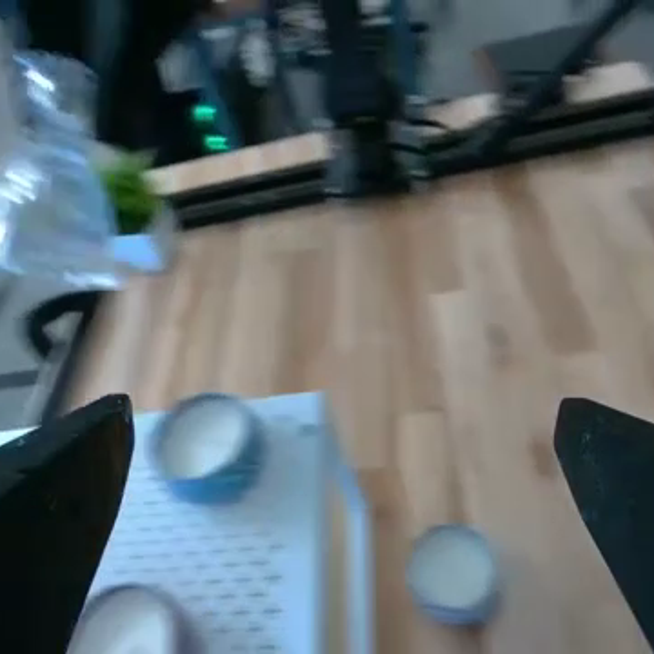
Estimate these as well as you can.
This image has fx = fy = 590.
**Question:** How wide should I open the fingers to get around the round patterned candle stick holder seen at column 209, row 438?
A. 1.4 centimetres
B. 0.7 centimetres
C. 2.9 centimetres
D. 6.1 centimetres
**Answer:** D

